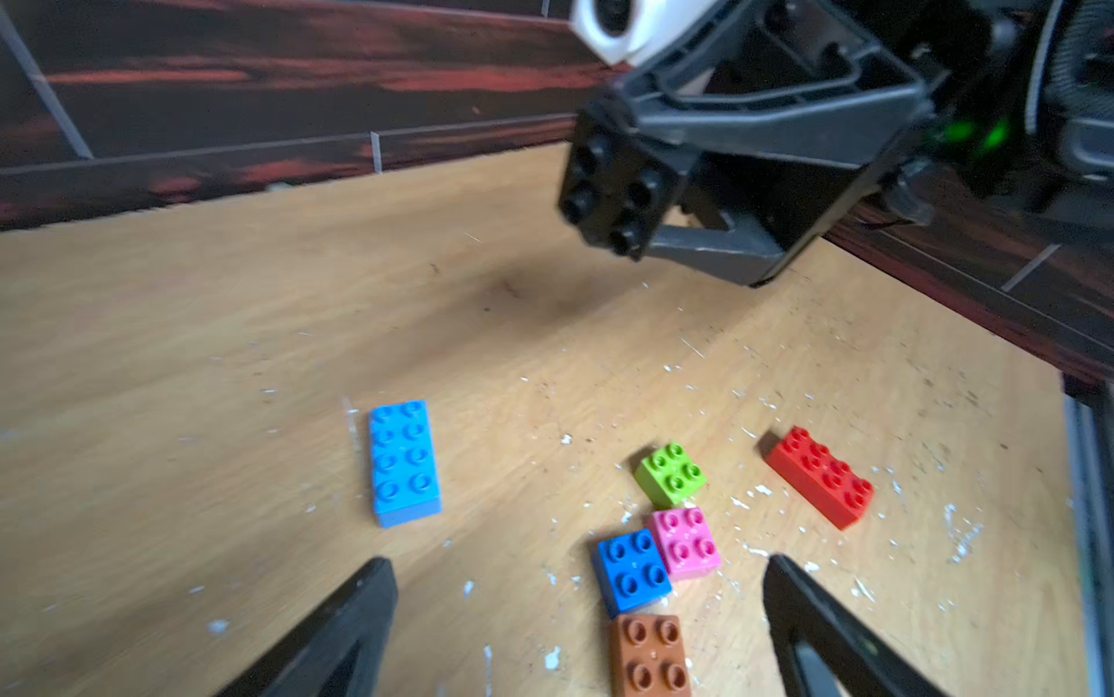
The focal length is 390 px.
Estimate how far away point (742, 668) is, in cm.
20.3
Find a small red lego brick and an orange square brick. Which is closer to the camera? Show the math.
Small red lego brick: pixel (841, 495), depth ~ 26.3 cm
Orange square brick: pixel (647, 647), depth ~ 18.3 cm
Depths: 18.3 < 26.3
Closer to the camera: orange square brick
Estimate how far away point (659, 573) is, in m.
0.206
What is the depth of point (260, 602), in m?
0.182
